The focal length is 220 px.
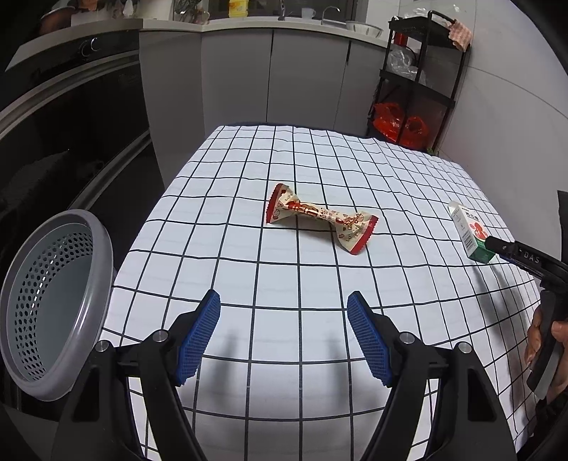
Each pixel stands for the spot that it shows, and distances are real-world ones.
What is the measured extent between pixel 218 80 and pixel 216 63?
0.317 feet

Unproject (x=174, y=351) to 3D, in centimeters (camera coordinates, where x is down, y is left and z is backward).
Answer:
(4.3, 4.1, -6.6)

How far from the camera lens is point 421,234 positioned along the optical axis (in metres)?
0.25

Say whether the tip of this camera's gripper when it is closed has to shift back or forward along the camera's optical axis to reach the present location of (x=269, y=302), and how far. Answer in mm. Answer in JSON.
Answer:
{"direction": "forward", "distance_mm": 50}

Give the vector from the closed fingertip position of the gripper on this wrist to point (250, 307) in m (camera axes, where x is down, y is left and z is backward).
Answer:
(0.024, 0.028, -0.045)

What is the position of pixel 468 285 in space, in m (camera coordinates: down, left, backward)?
(0.062, -0.237, -0.202)

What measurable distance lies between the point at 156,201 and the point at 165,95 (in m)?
0.41

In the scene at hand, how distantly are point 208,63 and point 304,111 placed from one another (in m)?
0.56

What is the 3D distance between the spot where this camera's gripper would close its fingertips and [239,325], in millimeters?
61

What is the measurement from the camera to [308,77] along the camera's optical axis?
0.82m

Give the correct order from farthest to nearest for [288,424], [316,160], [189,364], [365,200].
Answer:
[316,160], [365,200], [288,424], [189,364]

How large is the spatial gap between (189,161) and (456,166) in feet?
2.21

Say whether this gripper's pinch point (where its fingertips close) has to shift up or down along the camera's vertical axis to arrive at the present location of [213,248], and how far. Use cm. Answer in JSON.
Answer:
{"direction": "up", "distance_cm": 2.4}

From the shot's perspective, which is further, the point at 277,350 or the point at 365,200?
the point at 365,200

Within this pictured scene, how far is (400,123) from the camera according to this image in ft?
2.21

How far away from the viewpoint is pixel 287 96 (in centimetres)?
90.8

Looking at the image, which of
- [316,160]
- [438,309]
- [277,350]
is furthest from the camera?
[316,160]

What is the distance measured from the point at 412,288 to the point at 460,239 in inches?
6.21

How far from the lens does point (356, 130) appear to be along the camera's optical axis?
1008 mm

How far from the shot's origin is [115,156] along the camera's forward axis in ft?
1.43

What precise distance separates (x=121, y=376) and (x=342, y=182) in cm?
32.7

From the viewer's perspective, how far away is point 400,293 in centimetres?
19.3

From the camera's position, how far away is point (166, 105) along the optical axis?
62.2 cm

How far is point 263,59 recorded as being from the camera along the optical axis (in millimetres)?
763

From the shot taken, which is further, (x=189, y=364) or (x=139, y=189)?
(x=139, y=189)

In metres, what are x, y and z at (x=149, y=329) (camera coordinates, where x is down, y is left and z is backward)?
(0.078, 0.116, -0.148)
